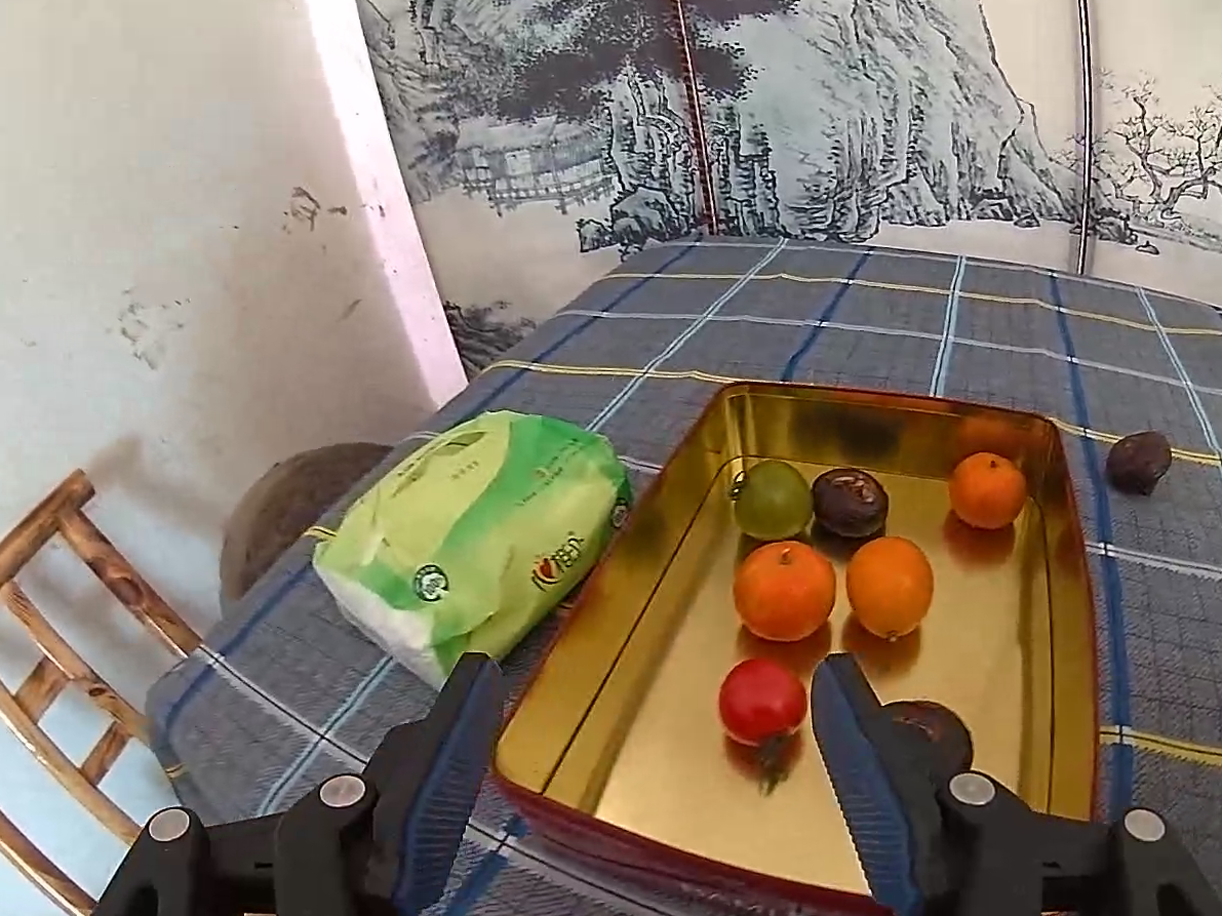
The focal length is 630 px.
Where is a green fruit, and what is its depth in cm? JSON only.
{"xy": [774, 499], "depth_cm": 28.2}
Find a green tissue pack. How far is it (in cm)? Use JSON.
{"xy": [477, 544], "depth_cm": 25.5}
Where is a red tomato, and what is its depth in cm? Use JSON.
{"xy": [762, 700], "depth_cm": 20.3}
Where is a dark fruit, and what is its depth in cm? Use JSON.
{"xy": [1138, 462], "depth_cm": 26.9}
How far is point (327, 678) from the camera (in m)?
0.269
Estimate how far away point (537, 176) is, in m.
0.809
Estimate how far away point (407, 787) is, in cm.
7.3
